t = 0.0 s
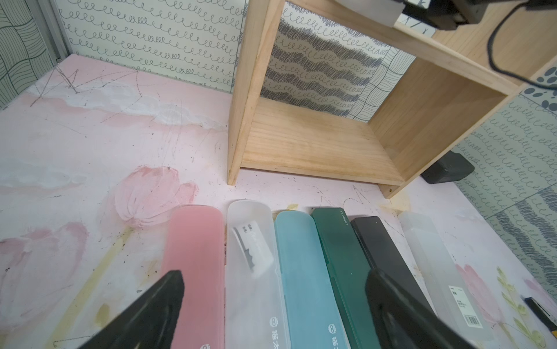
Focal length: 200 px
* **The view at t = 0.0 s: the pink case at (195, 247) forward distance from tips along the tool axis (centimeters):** 12.7
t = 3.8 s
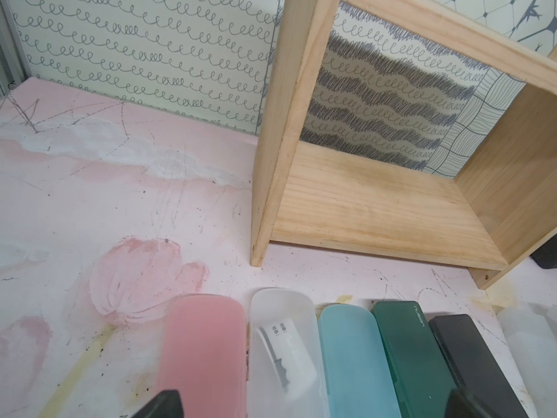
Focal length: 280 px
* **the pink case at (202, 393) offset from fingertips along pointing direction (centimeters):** 10.1
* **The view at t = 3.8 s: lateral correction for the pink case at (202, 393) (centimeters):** left 9.6
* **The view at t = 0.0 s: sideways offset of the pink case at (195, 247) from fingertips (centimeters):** left 10.6
